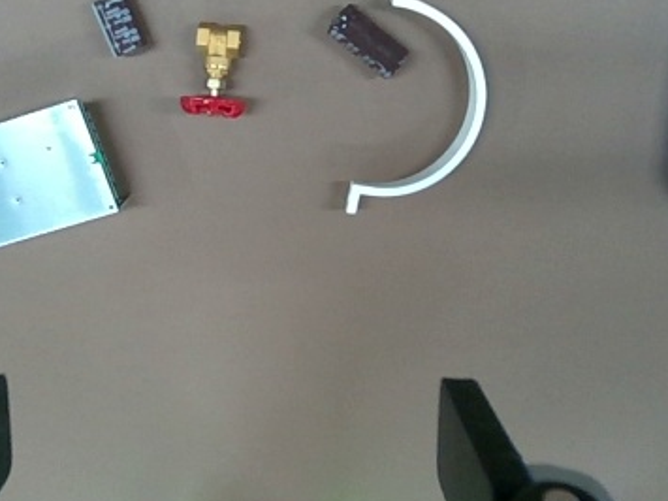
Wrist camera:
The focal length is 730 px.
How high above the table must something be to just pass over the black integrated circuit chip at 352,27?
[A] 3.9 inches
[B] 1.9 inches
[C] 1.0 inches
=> C
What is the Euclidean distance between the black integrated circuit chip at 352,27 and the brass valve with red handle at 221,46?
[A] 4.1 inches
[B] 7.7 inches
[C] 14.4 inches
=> A
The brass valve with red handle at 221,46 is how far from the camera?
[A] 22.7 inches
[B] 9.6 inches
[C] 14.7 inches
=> A
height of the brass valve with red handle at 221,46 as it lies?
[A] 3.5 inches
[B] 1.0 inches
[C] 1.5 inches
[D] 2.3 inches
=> C
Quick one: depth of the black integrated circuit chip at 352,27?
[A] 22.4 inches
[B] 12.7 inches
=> A
